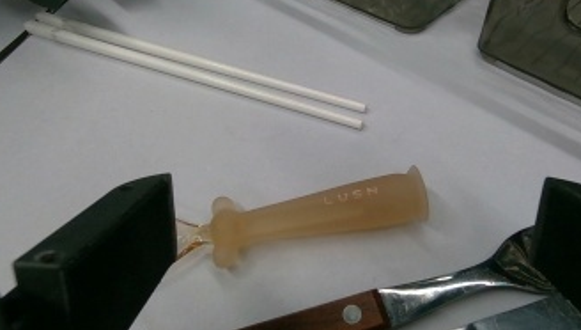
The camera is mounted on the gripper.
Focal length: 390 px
* **the fork @ x=433, y=288 depth estimate:** 12.4 cm.
* **closer: the surface at x=309, y=146 or the amber spoon @ x=319, y=208:** The amber spoon @ x=319, y=208.
* **the surface at x=92, y=23 depth (from camera):** 27.4 cm.
* **distance camera to the surface at x=558, y=31:** 15.5 cm.
* **the surface at x=20, y=110 depth (from camera):** 22.0 cm.
* **the surface at x=459, y=245 depth (from camera):** 13.4 cm.
* **the surface at x=195, y=238 distance from lens:** 14.8 cm.
